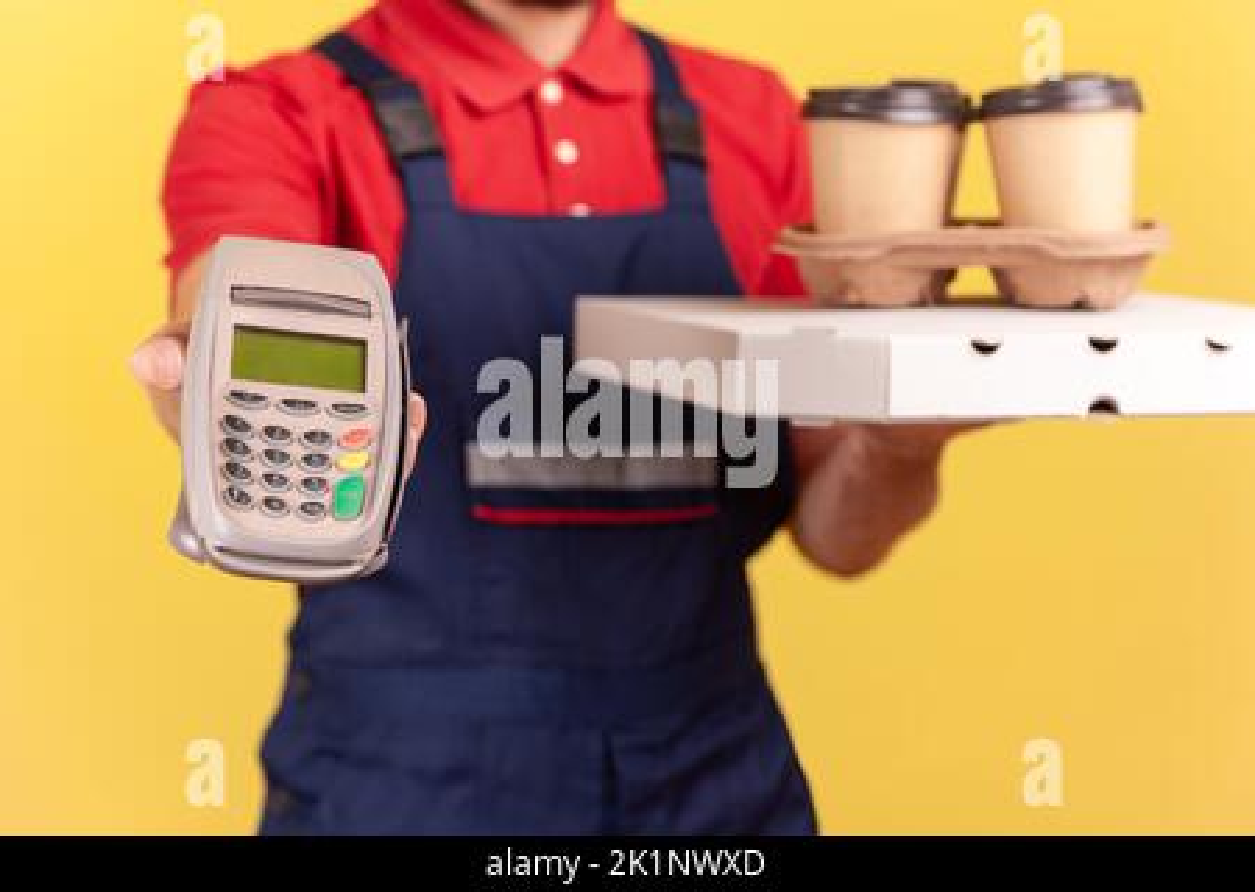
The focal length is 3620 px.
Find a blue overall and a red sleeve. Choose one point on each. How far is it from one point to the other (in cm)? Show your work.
Blue overall: pixel (536, 570), depth ~ 219.4 cm
Red sleeve: pixel (246, 163), depth ~ 214.4 cm
Gap in the image plane ~ 29.7 cm
Depth gap = 219.4 - 214.4 = 5.0 cm
Distance = sqrt(gap in the image plane**2 + depth gap**2) = sqrt(29.7**2 + 5.0**2) = 30.1 cm
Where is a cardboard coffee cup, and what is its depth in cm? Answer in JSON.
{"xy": [1066, 151], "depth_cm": 200.5}
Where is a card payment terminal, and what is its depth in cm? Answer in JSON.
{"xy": [294, 413], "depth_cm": 179.8}
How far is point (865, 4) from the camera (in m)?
2.655
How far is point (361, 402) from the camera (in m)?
1.808
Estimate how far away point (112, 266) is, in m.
2.603
